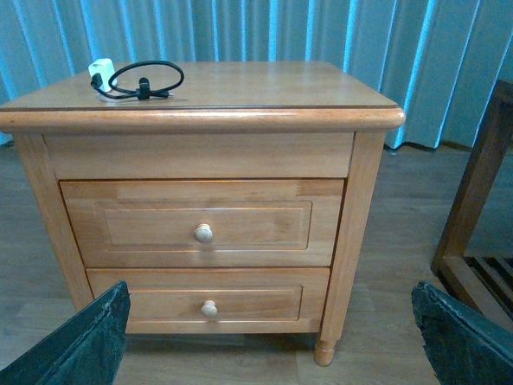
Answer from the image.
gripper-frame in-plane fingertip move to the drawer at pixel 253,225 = Right 1.5 cm, down 18.7 cm.
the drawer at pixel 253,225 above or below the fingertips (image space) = Above.
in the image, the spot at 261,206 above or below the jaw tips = Above.
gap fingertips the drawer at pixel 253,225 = 38.1 cm.
